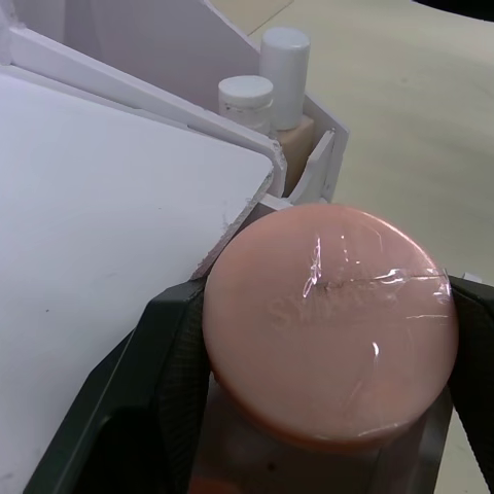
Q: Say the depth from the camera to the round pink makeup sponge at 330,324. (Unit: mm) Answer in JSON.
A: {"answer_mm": 82}
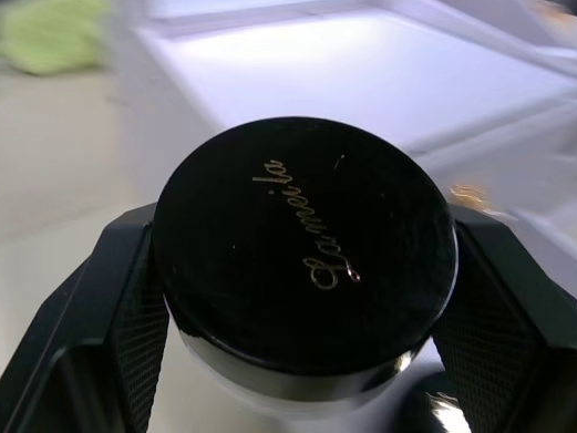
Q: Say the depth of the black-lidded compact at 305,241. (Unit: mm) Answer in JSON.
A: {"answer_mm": 70}
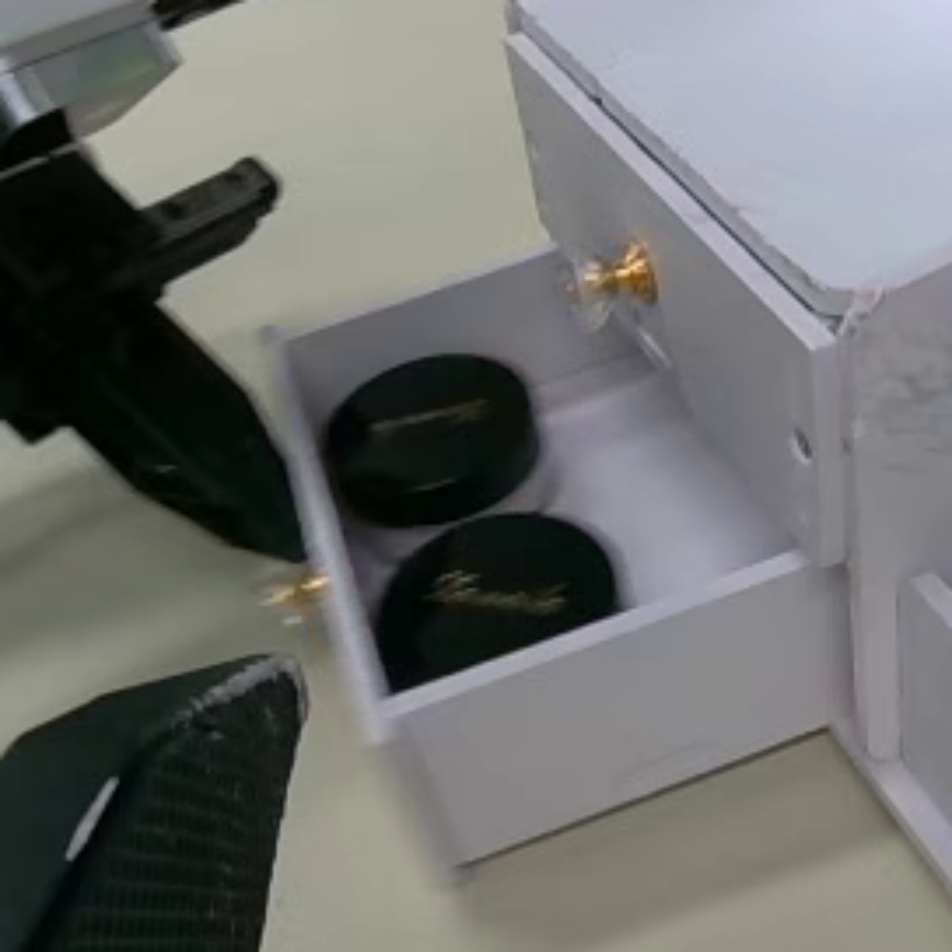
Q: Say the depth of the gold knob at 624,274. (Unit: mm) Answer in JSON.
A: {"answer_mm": 278}
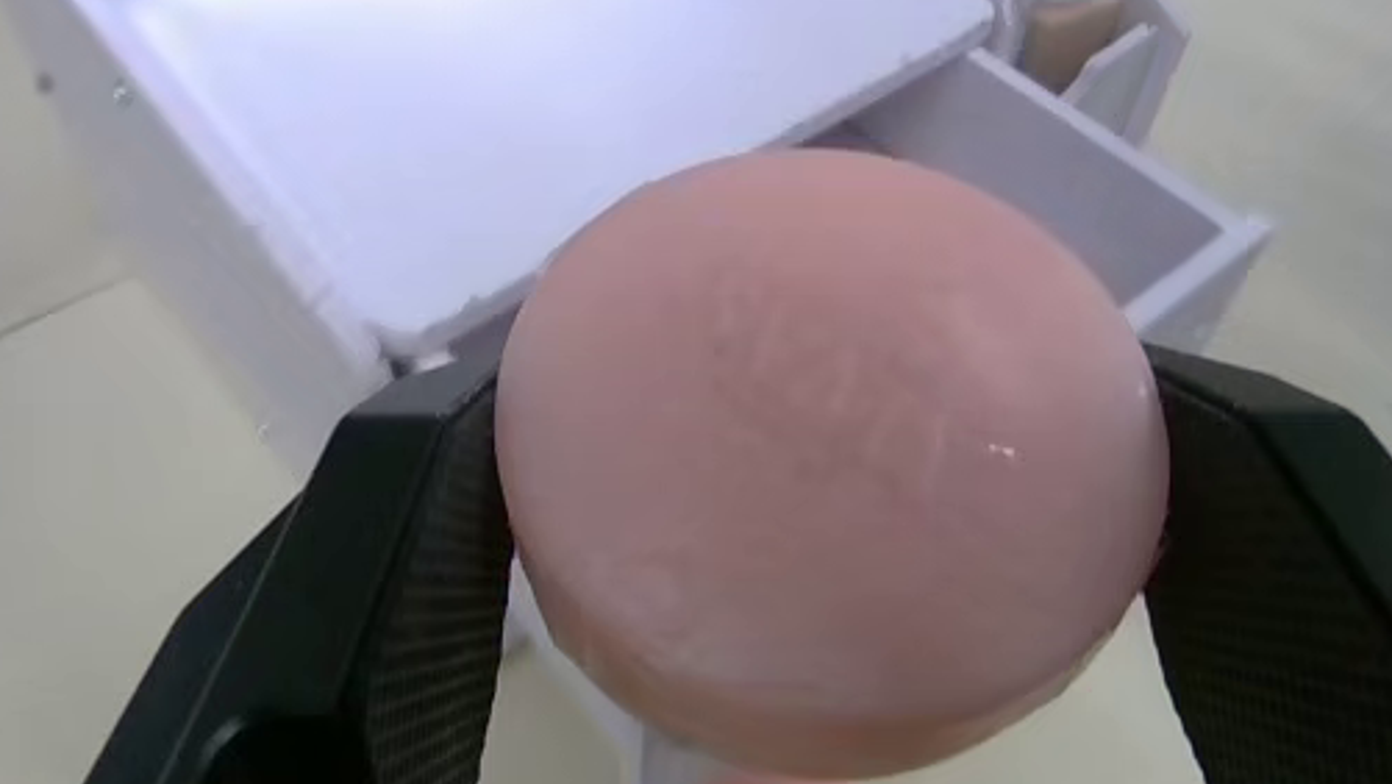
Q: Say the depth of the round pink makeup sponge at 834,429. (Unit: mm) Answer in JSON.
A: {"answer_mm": 82}
